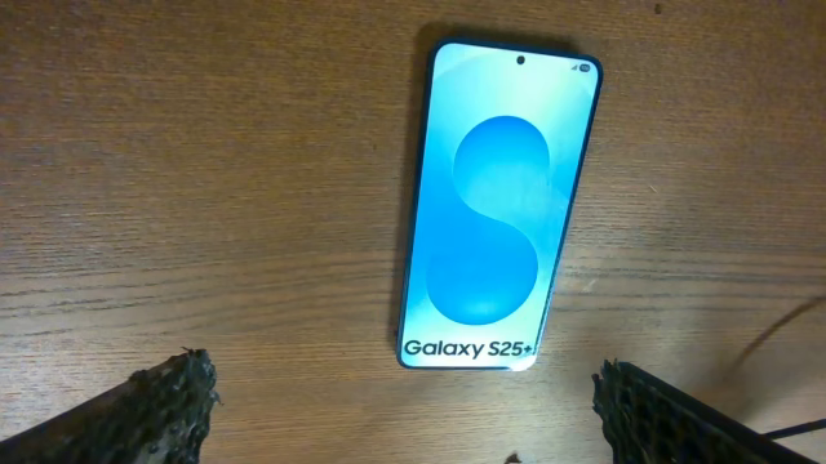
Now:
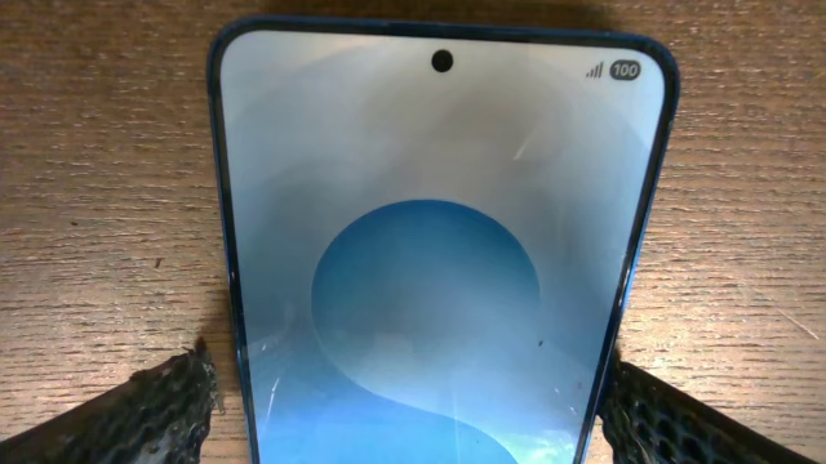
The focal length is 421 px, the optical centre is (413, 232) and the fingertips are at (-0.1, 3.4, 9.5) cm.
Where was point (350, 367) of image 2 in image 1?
[463, 193]
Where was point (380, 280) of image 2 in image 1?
[486, 150]
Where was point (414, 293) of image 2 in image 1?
[499, 157]
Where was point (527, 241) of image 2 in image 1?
[545, 136]
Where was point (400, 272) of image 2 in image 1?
[495, 147]
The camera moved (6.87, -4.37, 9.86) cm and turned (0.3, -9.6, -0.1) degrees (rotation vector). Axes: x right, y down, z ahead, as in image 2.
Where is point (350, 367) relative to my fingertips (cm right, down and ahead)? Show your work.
In image 1: (463, 193)
Lens distortion: small
Without the rotation = (463, 193) rotated by (-0.3, 9.6, 0.1) degrees = (537, 194)
Disparity in x = 537 - 350 = 187 px
Pixels from centre = 537 - 413 = 124 px
Depth = (focal length · move right - pixels from centre · move ahead) / disparity = (421 · 6.87 - 124 · 9.86) / 187 = (2892.27 - 1222.64) / 187 = 1669.63 / 187 = 8.9 cm
Right of the camera = (x - centre x) · depth / focal length = (350 - 413) · 8.9 / 421 = -1.3 cm
Down from the camera = (y - centre y) · depth / focal length = (367 - 232) · 8.9 / 421 = 2.9 cm
Offset = (right, down, depth) - fingertips = (-1.3, 2.9, 8.9) - (-0.1, 3.4, 9.5) = (-1.2, -0.5, -0.6) cm
Between the fingers? yes
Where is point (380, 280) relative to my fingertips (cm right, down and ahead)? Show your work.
In image 1: (486, 150)
Lens distortion: small
Without the rotation = (486, 150) rotated by (-0.3, 9.6, 0.1) degrees = (562, 149)
Disparity in x = 562 - 380 = 182 px
Pixels from centre = 562 - 413 = 149 px
Depth = (focal length · move right - pixels from centre · move ahead) / disparity = (421 · 6.87 - 149 · 9.86) / 182 = (2892.27 - 1469.14) / 182 = 1423.13 / 182 = 7.8 cm
Right of the camera = (x - centre x) · depth / focal length = (380 - 413) · 7.8 / 421 = -0.6 cm
Down from the camera = (y - centre y) · depth / focal length = (280 - 232) · 7.8 / 421 = 0.9 cm
Offset = (right, down, depth) - fingertips = (-0.6, 0.9, 7.8) - (-0.1, 3.4, 9.5) = (-0.5, -2.5, -1.7) cm
Between the fingers? no
